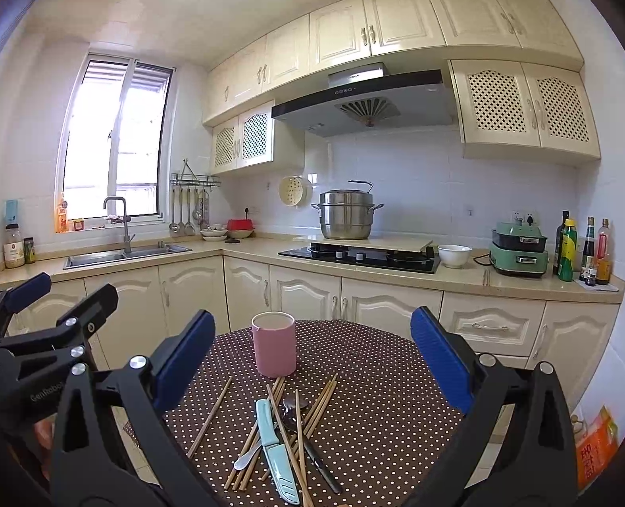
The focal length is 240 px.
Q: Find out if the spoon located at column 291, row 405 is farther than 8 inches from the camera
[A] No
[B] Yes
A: B
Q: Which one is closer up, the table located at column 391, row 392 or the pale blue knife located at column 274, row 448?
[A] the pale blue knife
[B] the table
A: A
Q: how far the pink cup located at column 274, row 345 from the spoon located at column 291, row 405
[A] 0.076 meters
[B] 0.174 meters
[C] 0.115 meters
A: C
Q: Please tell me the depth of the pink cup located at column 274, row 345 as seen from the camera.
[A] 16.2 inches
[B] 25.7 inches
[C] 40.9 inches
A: A
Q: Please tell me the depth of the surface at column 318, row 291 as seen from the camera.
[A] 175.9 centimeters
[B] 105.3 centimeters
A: B
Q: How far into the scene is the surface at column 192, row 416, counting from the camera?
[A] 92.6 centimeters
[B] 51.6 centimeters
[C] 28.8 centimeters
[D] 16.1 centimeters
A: C
